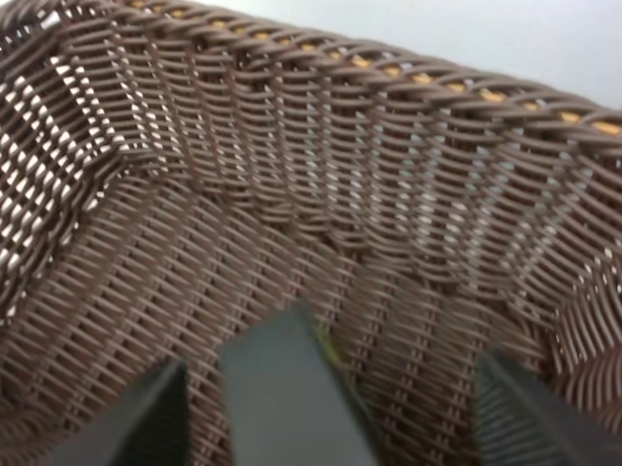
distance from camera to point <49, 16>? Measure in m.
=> Approx. 0.260 m
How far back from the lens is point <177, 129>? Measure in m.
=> Approx. 0.281 m
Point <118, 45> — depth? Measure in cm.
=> Approx. 26.0 cm
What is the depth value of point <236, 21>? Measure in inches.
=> Approx. 8.8 in
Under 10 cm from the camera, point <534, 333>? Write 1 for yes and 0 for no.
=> 0
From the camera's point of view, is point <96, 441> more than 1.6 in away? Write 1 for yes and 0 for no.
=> 1
